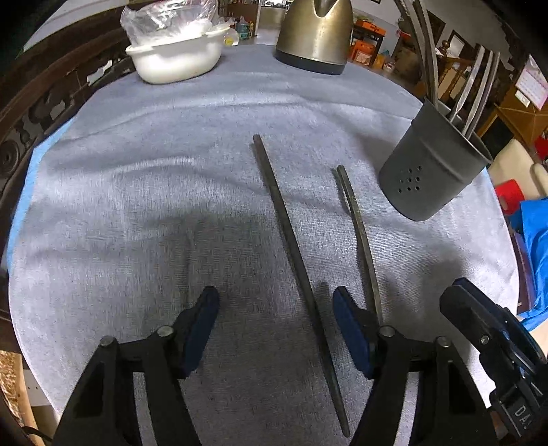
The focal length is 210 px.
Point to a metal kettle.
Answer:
(315,34)

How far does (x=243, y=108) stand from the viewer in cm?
21.3

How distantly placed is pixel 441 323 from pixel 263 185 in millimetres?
199

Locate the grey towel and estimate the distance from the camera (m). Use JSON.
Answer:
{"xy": [154, 172], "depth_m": 0.154}

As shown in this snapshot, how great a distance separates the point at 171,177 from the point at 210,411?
172 mm

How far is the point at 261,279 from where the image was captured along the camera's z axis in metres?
0.131

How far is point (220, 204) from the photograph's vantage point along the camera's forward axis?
150 mm

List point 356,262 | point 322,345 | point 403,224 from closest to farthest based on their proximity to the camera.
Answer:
point 322,345, point 356,262, point 403,224

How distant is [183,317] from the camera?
0.083 m

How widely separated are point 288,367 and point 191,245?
100 mm

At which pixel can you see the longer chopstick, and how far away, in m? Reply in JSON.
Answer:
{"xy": [291, 250], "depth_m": 0.140}

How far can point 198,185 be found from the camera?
6.08 inches

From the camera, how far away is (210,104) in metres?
0.213

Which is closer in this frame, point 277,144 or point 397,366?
point 397,366

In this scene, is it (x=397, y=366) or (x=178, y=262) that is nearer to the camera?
(x=397, y=366)

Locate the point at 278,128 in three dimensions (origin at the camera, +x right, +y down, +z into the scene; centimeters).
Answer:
(0.5, -11.3, 20.2)

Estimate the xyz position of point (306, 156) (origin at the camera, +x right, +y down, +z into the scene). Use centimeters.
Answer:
(3.1, -7.5, 18.7)

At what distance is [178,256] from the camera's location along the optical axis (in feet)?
0.425

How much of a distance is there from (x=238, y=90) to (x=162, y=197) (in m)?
0.196

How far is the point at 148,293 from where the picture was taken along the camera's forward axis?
11.6 cm

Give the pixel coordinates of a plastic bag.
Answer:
(165, 23)
